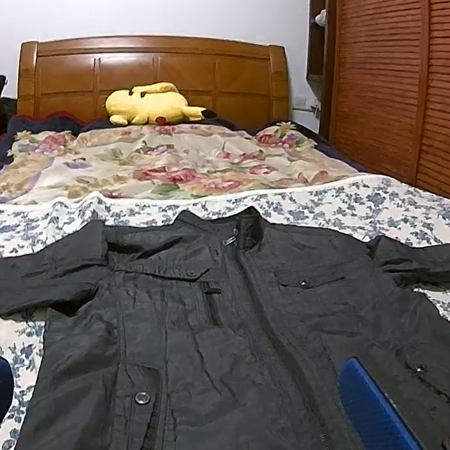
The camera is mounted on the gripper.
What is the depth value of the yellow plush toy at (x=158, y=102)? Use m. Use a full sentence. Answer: The yellow plush toy at (x=158, y=102) appears at a camera distance of 1.802 metres.
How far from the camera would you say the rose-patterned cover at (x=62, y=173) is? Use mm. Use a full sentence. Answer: In this image, the depth of the rose-patterned cover at (x=62, y=173) is roughly 1199 millimetres.
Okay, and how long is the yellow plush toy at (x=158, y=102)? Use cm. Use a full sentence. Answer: The longest measurement of the yellow plush toy at (x=158, y=102) is around 39.4 centimetres.
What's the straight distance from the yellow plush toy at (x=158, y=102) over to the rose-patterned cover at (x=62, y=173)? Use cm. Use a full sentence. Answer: distance from the yellow plush toy at (x=158, y=102) to the rose-patterned cover at (x=62, y=173) is roughly 81.2 centimetres
